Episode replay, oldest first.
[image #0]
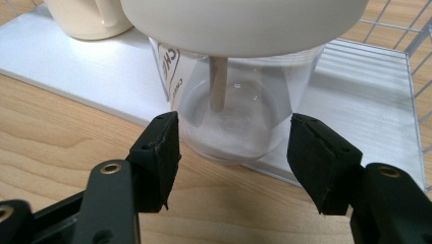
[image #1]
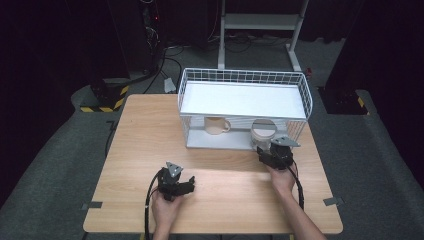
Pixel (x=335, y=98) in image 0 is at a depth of 6.4 inches.
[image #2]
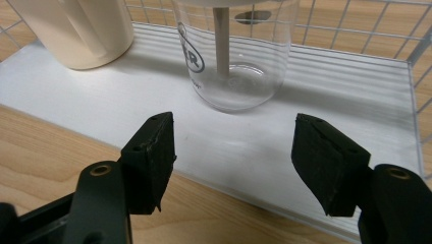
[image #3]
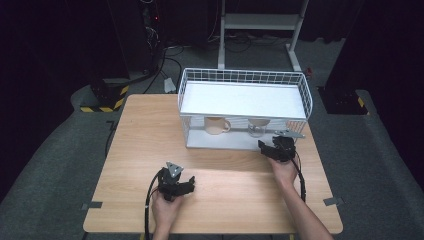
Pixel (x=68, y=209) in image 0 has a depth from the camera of 2.5 inches.
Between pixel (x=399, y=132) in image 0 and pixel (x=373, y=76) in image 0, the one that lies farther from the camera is pixel (x=373, y=76) in image 0.
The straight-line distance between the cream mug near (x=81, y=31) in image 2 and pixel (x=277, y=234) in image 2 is 7.6 inches.
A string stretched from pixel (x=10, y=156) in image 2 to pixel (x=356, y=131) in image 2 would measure 10.7 inches.
